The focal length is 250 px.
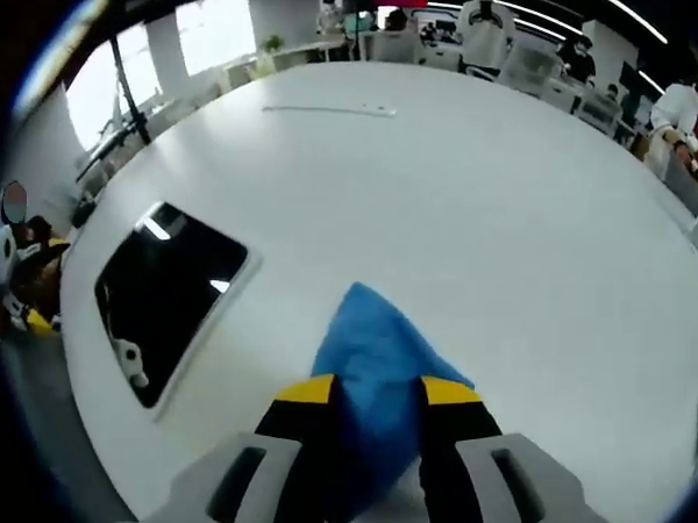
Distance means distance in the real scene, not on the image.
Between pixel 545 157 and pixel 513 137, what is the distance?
0.201 feet

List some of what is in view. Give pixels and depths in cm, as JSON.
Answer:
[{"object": "cloth", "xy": [371, 379], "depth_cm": 10.3}]

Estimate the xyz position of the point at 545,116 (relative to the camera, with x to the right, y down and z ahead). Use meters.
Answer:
(0.487, -0.379, 0.391)

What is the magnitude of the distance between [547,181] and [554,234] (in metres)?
0.102

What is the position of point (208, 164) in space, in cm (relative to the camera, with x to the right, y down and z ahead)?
(-21.3, -14.6, 30.6)

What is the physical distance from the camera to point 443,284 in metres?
0.157

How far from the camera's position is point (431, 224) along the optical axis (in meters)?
0.190

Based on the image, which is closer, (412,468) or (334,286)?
(412,468)

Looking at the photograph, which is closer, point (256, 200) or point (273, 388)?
point (273, 388)

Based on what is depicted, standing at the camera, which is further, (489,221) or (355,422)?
(489,221)

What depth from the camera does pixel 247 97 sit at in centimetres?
55.6

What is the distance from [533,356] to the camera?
0.387 ft

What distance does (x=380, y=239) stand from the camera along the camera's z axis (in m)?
0.185

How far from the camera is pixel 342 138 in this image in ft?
0.956

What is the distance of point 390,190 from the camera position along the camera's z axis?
219mm

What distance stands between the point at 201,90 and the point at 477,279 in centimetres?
522.5

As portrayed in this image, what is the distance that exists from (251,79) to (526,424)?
510.5cm

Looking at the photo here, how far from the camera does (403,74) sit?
0.552m
